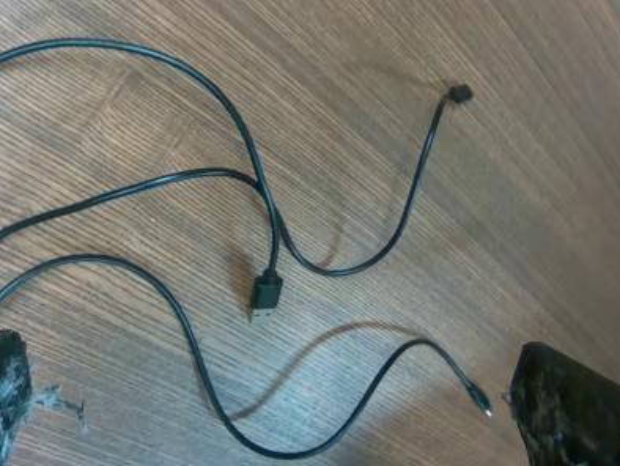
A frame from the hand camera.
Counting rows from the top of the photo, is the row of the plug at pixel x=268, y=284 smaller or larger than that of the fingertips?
smaller

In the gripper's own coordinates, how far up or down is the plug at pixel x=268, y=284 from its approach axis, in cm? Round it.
down 9

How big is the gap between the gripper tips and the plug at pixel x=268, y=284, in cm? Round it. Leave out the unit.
17

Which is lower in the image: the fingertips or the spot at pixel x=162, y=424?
the spot at pixel x=162, y=424

